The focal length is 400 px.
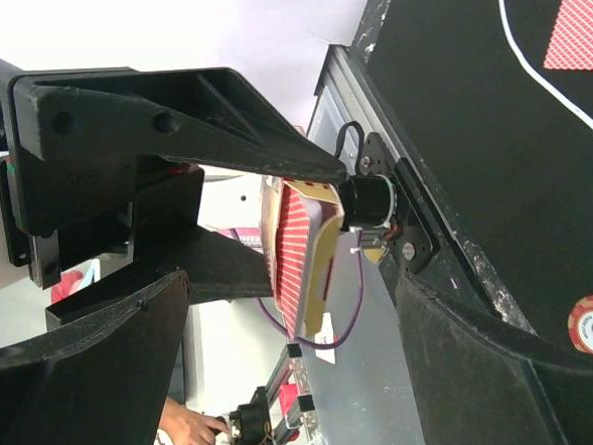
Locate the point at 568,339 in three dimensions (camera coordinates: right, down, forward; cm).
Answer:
(19.0, 8.2, 27.2)

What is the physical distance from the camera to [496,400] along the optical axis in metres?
0.074

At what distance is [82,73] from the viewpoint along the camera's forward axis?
0.135 metres

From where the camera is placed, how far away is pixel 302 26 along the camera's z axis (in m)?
0.614

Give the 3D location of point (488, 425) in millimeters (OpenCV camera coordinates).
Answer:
(38, 40, 77)

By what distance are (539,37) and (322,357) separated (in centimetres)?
58.1

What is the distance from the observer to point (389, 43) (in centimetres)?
49.7

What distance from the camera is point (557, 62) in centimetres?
28.2

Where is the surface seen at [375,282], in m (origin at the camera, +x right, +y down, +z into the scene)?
(0.106, 0.081, 0.531)

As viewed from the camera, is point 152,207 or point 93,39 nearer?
point 152,207

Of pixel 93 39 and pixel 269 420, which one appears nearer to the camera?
pixel 93 39

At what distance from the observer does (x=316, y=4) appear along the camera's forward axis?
591mm

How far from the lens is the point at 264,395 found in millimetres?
1021

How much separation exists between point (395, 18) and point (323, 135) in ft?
0.825

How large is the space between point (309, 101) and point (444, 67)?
36.4 centimetres

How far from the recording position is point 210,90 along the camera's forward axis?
17.5 centimetres

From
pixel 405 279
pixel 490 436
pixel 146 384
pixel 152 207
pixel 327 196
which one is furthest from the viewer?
pixel 152 207

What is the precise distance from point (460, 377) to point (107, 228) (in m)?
0.171

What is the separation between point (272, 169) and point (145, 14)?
513 millimetres

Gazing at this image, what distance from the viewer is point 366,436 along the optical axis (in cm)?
55.3

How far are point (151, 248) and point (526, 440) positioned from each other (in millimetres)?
190

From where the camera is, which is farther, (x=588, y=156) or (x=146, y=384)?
(x=588, y=156)

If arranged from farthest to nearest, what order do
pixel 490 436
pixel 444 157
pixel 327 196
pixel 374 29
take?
pixel 374 29 → pixel 444 157 → pixel 327 196 → pixel 490 436
